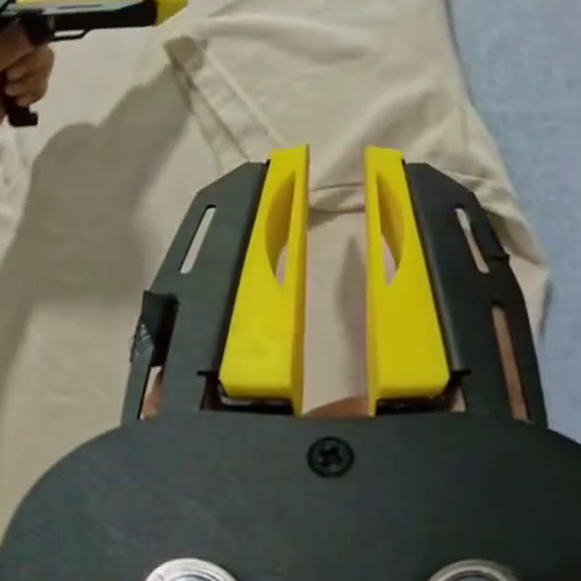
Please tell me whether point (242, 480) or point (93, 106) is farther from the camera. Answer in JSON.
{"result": "point (93, 106)"}
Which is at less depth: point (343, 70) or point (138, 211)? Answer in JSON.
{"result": "point (343, 70)"}
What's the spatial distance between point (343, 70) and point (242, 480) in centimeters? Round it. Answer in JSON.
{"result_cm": 29}
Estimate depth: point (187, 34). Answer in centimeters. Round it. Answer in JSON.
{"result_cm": 33}
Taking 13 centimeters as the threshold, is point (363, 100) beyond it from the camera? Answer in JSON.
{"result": true}
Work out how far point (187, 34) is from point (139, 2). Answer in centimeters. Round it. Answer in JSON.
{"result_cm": 13}
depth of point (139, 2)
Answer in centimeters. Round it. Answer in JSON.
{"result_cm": 21}
